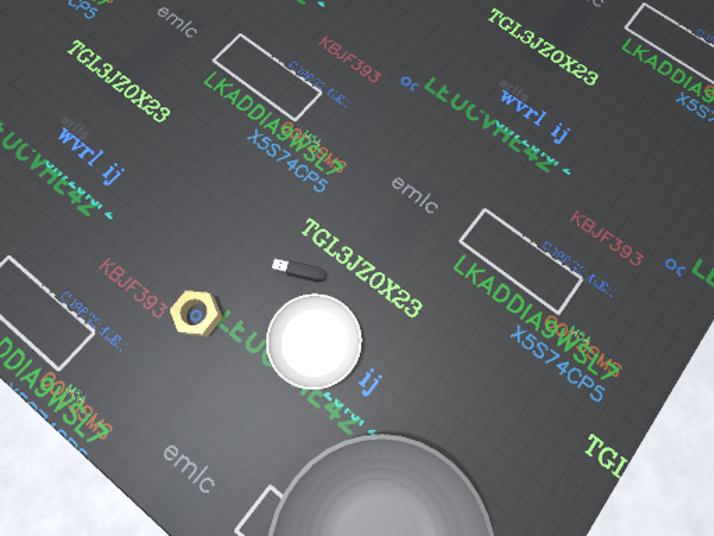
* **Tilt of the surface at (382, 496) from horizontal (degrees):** 0
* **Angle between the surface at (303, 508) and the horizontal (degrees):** 43
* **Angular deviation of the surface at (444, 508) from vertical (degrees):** 54
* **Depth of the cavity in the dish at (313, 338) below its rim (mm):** 12
